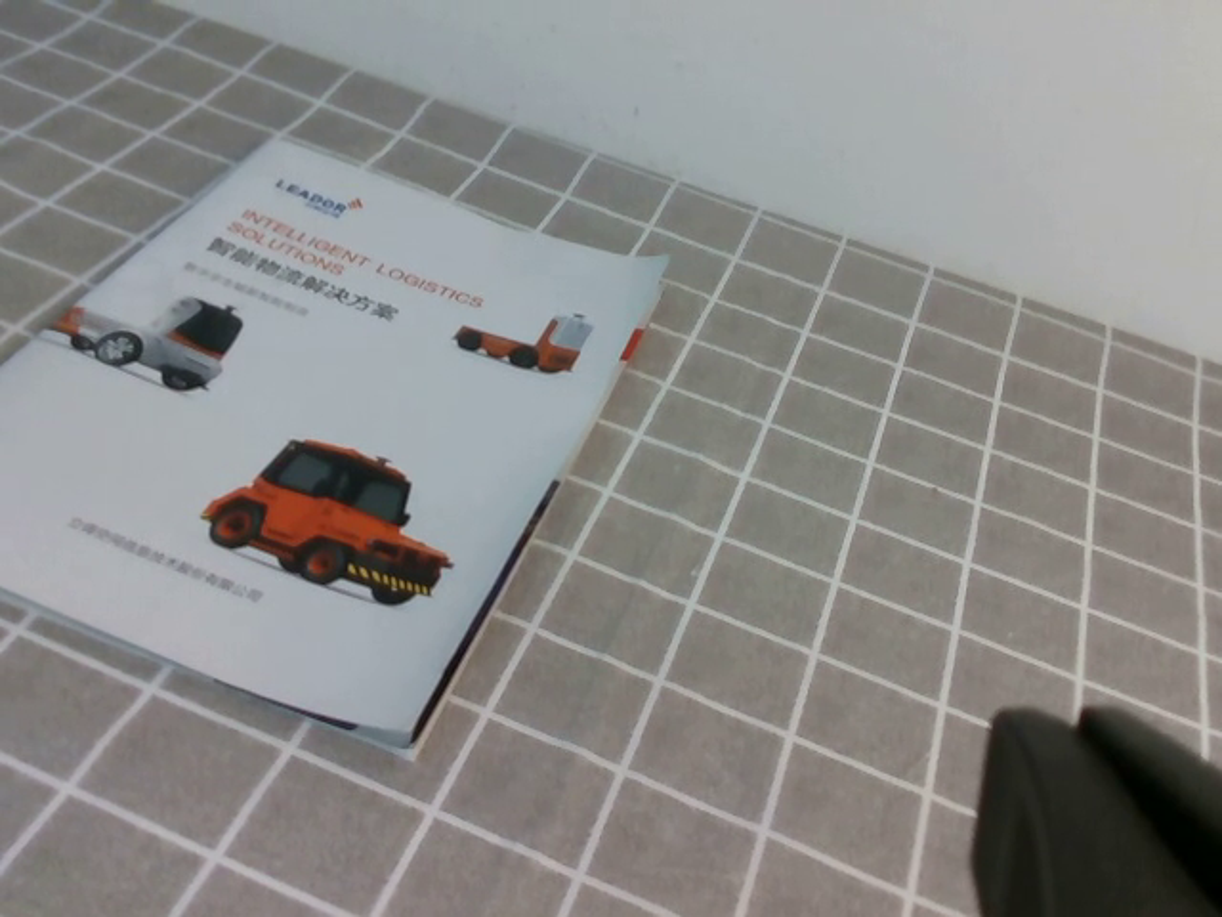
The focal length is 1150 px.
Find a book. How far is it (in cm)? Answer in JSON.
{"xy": [325, 423], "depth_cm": 45.0}
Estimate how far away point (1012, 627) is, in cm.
46.0
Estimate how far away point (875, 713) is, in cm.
41.5
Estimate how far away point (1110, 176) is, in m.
0.569
